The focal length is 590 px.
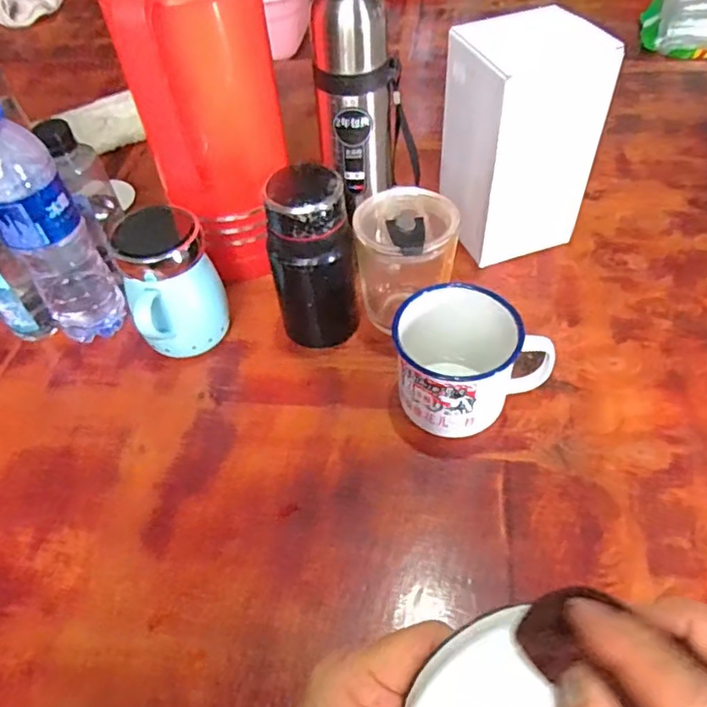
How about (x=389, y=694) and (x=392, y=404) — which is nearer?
(x=389, y=694)

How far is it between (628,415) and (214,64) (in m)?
0.440

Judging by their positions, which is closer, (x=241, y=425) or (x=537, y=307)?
(x=241, y=425)

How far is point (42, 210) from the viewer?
475 millimetres

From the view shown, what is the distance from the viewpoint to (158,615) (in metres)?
0.420

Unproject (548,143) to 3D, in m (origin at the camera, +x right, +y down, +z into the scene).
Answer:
(0.172, -0.185, 0.522)

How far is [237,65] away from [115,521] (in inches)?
15.06

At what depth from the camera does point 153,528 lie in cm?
46.2

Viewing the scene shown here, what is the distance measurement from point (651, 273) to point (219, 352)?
434 mm

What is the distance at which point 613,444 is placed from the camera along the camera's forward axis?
1.552 feet

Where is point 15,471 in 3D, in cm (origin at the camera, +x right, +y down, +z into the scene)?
(-28.4, 10.0, 49.8)

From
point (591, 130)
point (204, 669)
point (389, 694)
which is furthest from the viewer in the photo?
point (591, 130)

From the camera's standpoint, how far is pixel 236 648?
0.401 meters

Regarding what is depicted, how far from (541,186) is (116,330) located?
1.428 ft

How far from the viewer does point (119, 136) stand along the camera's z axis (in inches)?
32.17

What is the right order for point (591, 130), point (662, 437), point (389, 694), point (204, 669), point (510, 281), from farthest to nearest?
point (510, 281) → point (591, 130) → point (662, 437) → point (204, 669) → point (389, 694)

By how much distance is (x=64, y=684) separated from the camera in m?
0.396

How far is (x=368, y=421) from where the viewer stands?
19.75 inches

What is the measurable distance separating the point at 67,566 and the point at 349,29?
0.465 metres

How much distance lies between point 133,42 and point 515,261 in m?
0.397

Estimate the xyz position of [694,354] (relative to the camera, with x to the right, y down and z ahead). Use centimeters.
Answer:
(30.2, 0.1, 52.4)

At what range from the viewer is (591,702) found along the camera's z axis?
18.6 centimetres

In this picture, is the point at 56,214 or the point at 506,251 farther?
the point at 506,251
